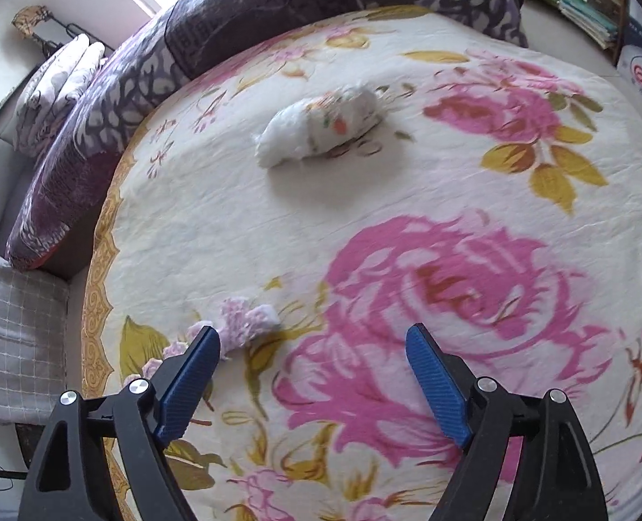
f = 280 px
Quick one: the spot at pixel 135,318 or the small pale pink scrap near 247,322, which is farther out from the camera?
My answer is the spot at pixel 135,318.

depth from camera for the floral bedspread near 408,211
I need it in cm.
About 13.7 cm.

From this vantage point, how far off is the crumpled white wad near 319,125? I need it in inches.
That's 5.7 in.

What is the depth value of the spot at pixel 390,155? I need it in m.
Depth: 0.151 m.

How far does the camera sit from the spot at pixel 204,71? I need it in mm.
Approximately 304 mm.

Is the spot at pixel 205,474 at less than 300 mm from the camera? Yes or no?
yes

